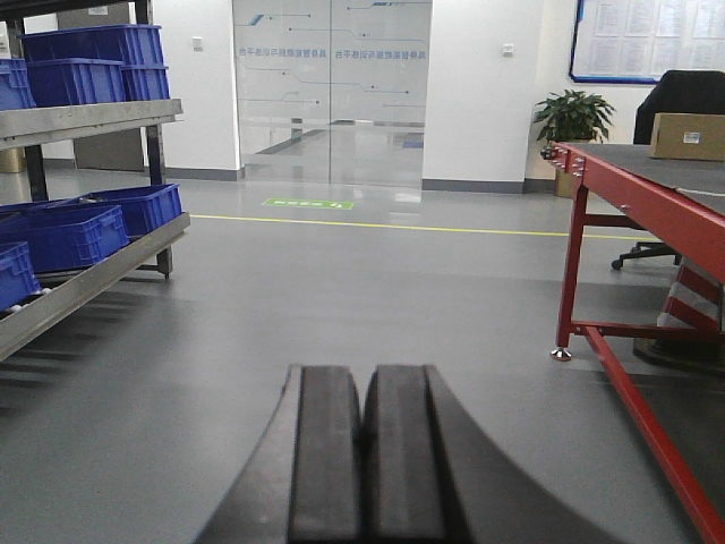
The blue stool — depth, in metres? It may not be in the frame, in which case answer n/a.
n/a

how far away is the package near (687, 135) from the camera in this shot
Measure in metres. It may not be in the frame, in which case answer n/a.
Roughly 1.90 m

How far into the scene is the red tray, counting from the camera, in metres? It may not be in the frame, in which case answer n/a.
n/a

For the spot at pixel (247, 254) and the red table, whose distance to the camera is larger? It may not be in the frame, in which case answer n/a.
The spot at pixel (247, 254)

